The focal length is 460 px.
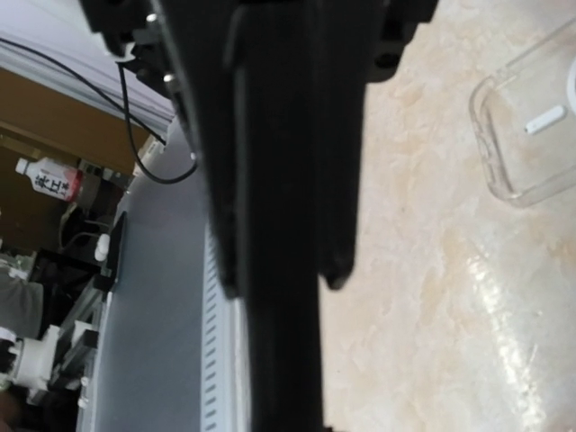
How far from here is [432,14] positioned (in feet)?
0.415

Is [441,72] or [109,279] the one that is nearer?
[441,72]

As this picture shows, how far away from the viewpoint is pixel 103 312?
0.749 m

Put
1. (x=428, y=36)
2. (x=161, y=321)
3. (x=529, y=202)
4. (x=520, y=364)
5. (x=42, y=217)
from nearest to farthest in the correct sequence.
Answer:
(x=520, y=364)
(x=529, y=202)
(x=428, y=36)
(x=161, y=321)
(x=42, y=217)

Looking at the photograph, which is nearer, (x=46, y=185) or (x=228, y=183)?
(x=228, y=183)

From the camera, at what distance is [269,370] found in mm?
63

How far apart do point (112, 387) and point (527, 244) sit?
0.585 meters

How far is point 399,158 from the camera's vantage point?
11.05 inches

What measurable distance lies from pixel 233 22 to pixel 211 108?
0.048 ft

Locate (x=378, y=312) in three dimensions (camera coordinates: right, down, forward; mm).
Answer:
(53, 54, 252)

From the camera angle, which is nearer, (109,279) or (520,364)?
(520,364)

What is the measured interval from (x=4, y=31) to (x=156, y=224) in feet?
1.328

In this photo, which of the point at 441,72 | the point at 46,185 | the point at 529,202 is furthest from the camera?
the point at 46,185

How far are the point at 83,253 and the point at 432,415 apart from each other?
3750mm

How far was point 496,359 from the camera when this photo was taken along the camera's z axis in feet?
0.601

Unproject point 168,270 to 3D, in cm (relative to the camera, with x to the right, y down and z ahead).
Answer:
(-14.2, 6.7, 55.5)

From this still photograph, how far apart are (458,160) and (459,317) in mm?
86

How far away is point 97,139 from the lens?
1615 millimetres

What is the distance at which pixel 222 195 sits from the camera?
73 mm

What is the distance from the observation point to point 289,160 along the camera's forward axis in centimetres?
6.7

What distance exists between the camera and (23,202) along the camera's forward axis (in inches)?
153.04

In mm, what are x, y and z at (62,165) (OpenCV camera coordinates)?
(-472, -109, 919)
